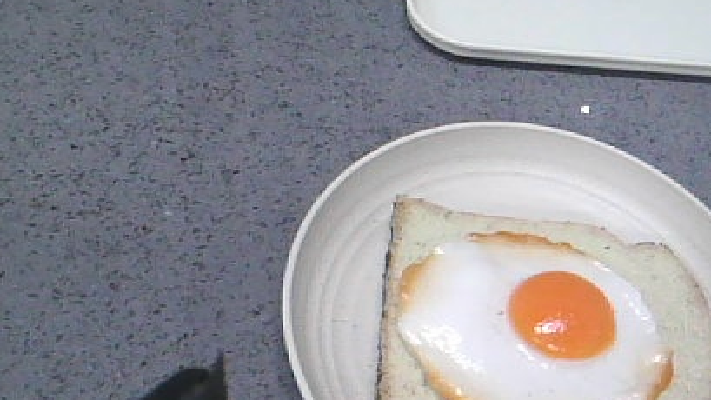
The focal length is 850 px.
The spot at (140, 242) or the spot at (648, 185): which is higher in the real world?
The spot at (648, 185)
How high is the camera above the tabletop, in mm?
286 mm
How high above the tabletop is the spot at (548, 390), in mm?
22 mm
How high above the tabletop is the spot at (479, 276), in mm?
26 mm
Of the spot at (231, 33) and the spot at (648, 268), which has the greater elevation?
The spot at (648, 268)
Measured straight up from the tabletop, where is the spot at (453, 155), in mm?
16 mm
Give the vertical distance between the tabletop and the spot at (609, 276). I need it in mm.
24 mm
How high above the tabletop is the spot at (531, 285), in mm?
26 mm
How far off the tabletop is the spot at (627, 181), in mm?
19 mm
